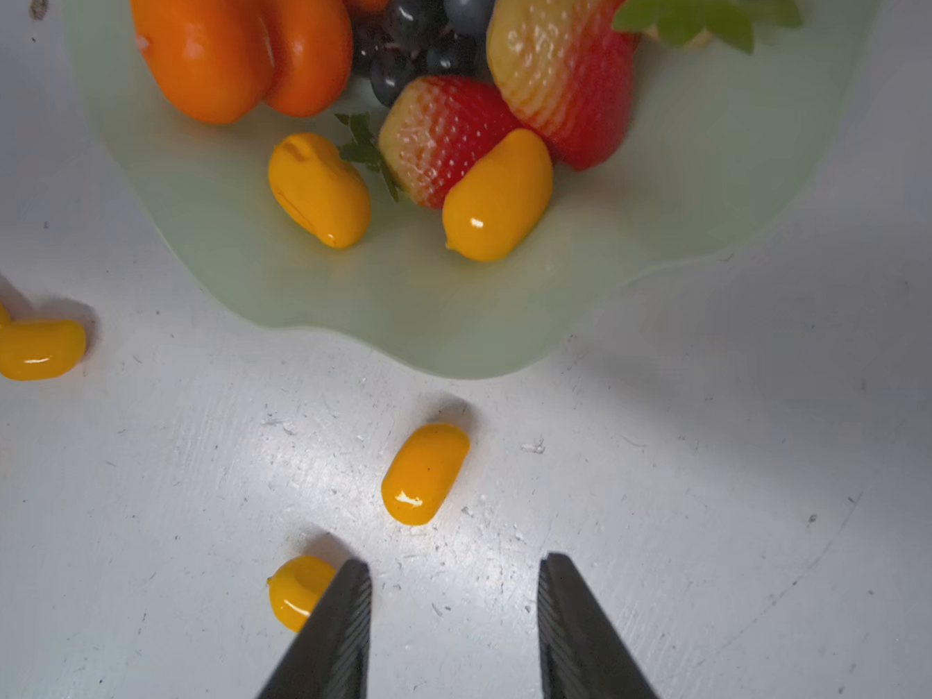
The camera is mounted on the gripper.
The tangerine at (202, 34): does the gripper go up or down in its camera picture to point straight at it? Up.
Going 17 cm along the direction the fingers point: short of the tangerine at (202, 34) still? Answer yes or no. No.
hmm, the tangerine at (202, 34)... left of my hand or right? Left.
